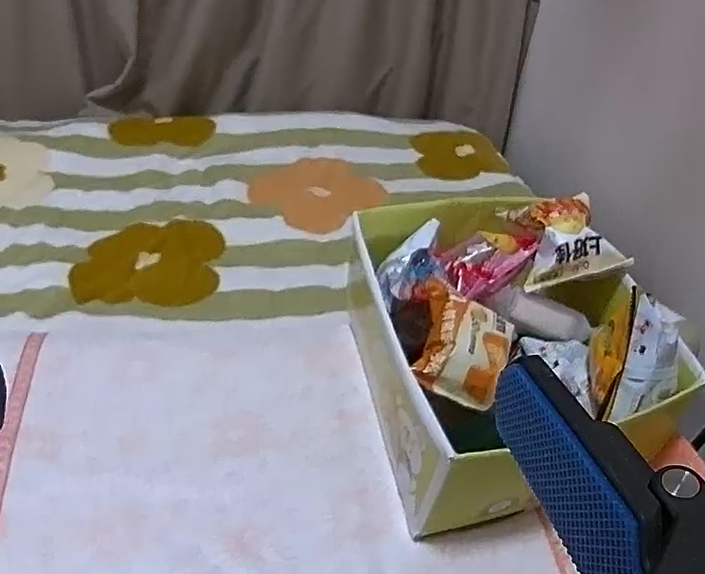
**Question:** What's the 3D distance pixel (532, 339) to the flowered striped quilt @ (64, 218)? Roughly is fine. Answer in a sentence.
**Answer:** Between pixel (532, 339) and the flowered striped quilt @ (64, 218), the distance is 36 inches.

**Question:** From the camera's point of view, is the flowered striped quilt @ (64, 218) or pixel (131, 131) farther away? Answer in a sentence.
**Answer:** Between pixel (131, 131) and the flowered striped quilt @ (64, 218), the object deeper in the scene is pixel (131, 131).

**Question:** the depth at the white chip bag @ (571, 256)? Roughly is fine. Answer in a sentence.
**Answer:** The white chip bag @ (571, 256) lies at roughly 21 inches from the camera.

**Question:** Is the green cardboard box @ (443, 470) less than 10 inches away from where the picture was taken?
**Answer:** No

